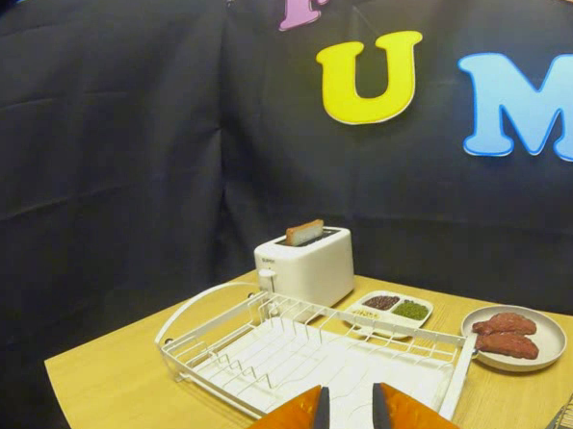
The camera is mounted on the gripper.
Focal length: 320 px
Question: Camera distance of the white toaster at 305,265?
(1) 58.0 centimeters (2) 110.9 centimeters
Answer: (1)

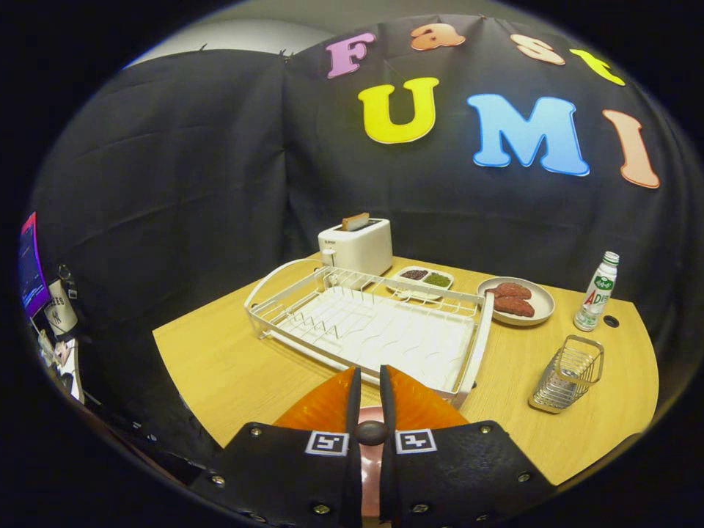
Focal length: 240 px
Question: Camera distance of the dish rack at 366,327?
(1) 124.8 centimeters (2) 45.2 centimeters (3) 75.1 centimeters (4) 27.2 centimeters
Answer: (2)

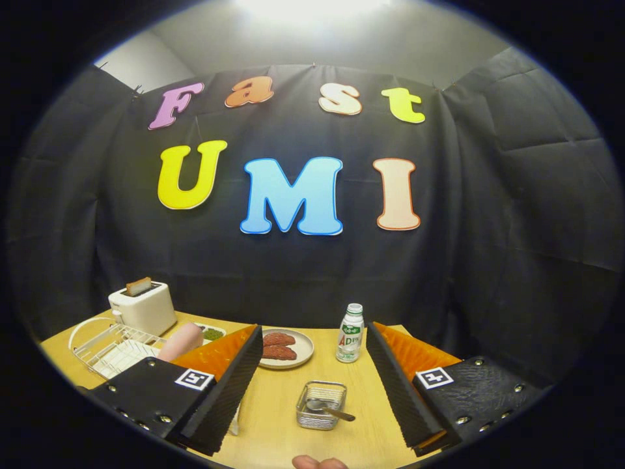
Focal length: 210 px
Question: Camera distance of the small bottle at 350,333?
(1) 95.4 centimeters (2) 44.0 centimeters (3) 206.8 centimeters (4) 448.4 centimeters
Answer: (2)

